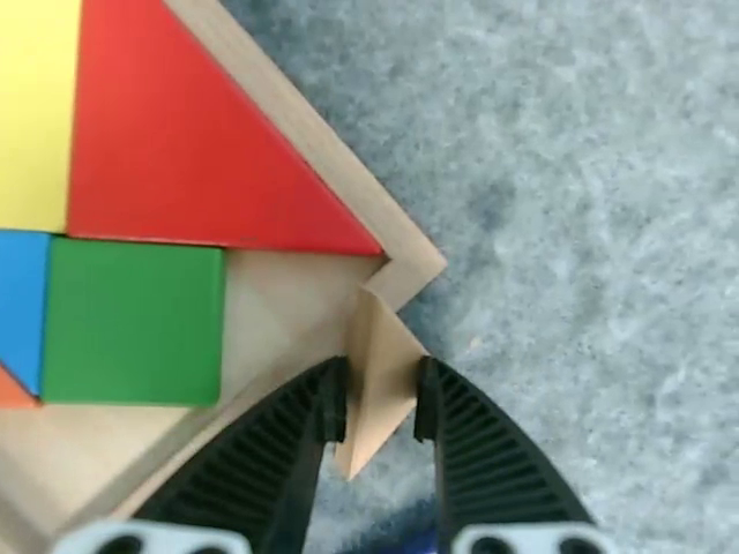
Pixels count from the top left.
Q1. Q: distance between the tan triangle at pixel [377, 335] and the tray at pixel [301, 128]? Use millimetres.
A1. approximately 50mm

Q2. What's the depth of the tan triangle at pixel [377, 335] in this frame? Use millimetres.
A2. approximately 113mm

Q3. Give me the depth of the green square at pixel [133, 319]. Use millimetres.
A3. approximately 112mm

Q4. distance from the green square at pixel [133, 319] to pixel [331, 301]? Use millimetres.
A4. approximately 42mm

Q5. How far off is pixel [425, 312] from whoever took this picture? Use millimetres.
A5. approximately 130mm

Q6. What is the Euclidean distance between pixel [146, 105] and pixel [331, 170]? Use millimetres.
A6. approximately 42mm

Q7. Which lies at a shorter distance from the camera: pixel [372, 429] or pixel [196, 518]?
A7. pixel [196, 518]

